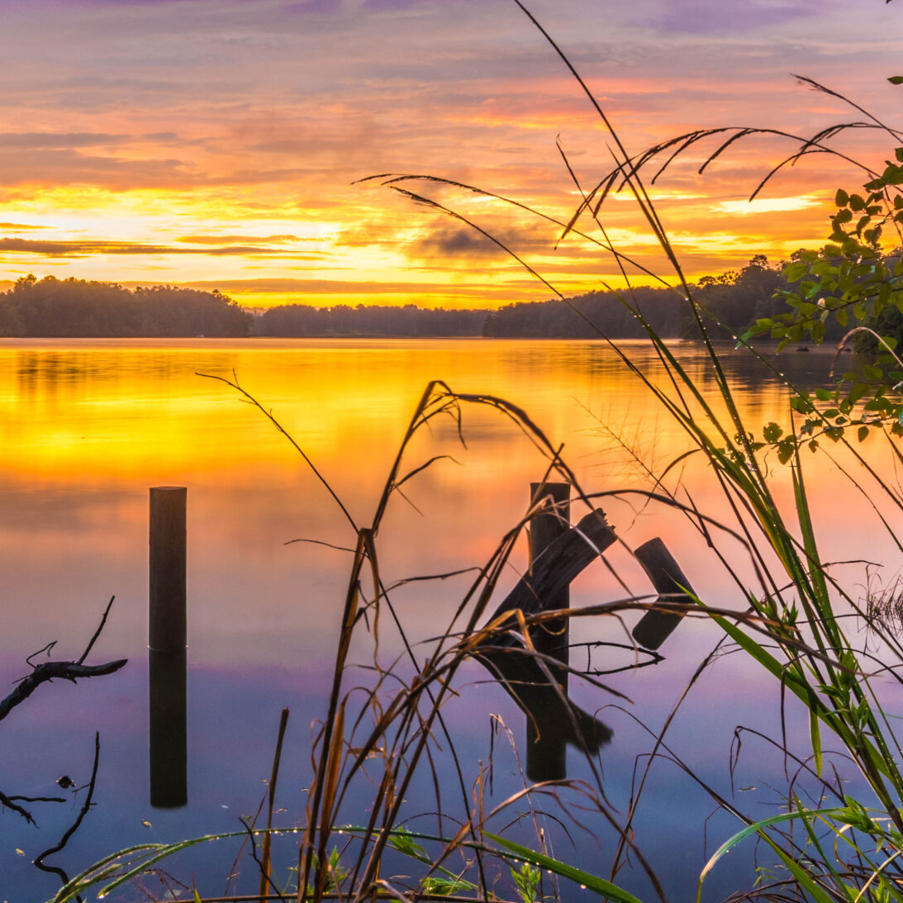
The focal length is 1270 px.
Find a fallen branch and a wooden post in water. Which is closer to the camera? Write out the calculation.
Fallen branch: pixel (9, 705), depth ≈ 336.1 cm
Wooden post in water: pixel (168, 646), depth ≈ 403.9 cm
Comparison: 336.1 < 403.9
Closer: fallen branch
